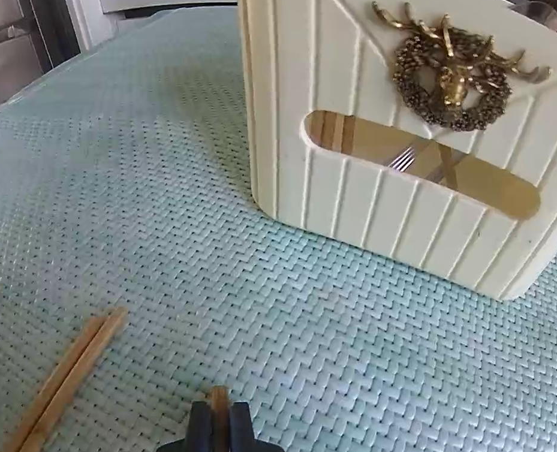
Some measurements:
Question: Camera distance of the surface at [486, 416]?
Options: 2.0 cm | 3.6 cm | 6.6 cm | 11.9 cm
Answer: 11.9 cm

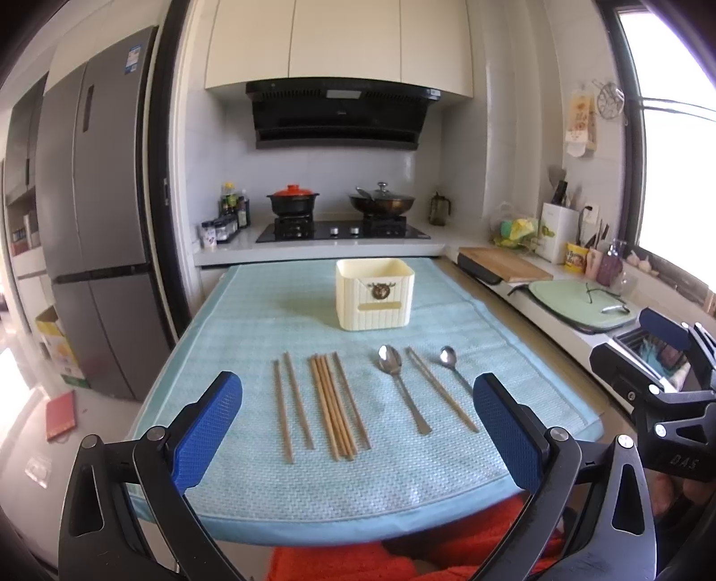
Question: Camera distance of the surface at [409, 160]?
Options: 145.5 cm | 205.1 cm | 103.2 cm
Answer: 145.5 cm

